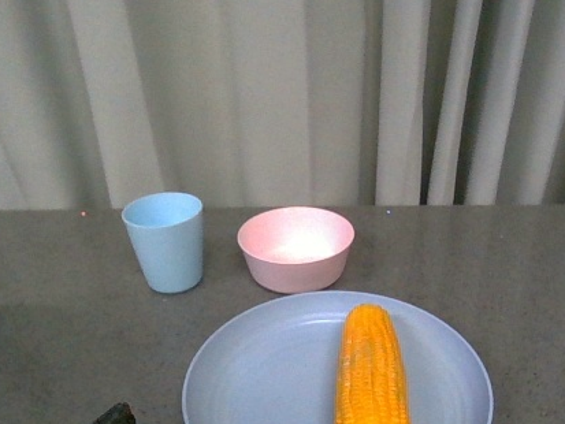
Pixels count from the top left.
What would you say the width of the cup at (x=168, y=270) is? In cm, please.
about 6.7 cm
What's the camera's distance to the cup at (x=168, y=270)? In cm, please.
about 52.9 cm
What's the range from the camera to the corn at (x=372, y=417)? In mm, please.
about 343 mm
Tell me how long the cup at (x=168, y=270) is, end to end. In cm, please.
about 10.1 cm
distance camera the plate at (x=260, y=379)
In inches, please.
about 17.0 in
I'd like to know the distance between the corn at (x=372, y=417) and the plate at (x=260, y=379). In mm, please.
about 120 mm
